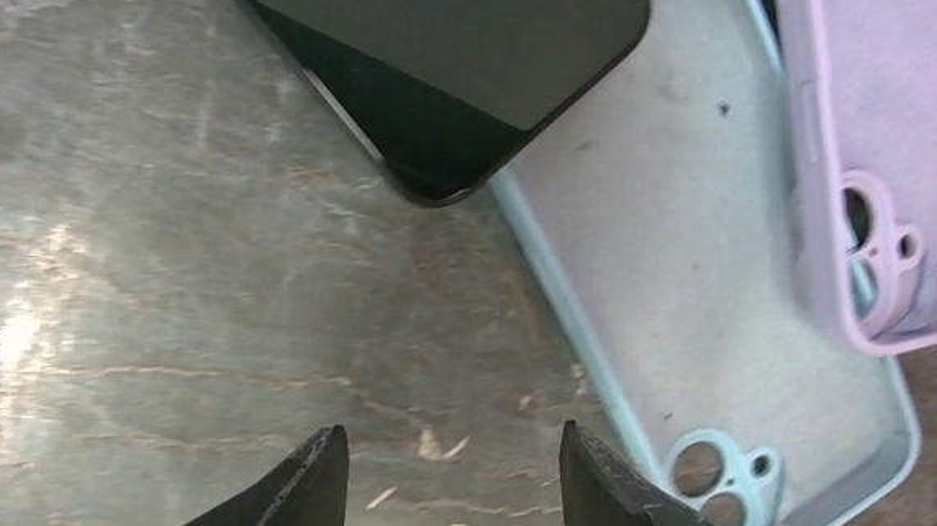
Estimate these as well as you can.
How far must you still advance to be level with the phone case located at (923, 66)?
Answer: Roughly 93 mm.
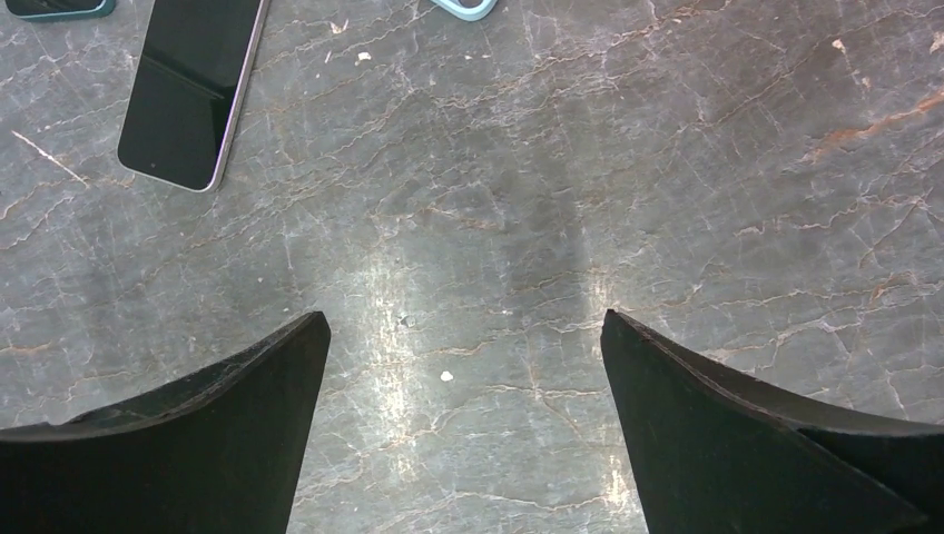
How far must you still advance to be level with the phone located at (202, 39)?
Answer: Roughly 226 mm.
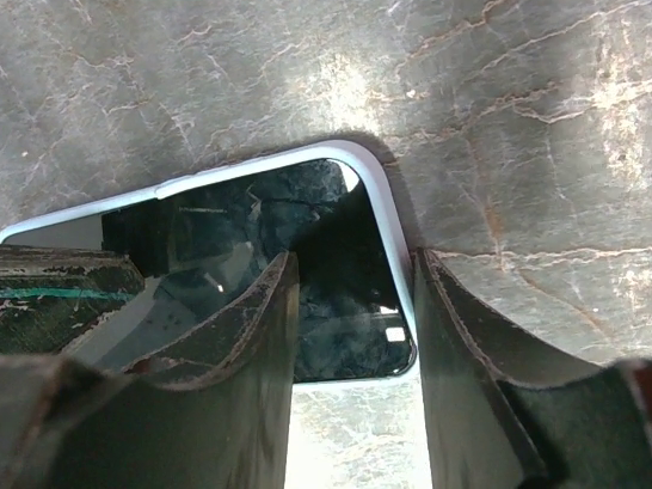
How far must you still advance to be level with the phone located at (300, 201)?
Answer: Roughly 16 mm.
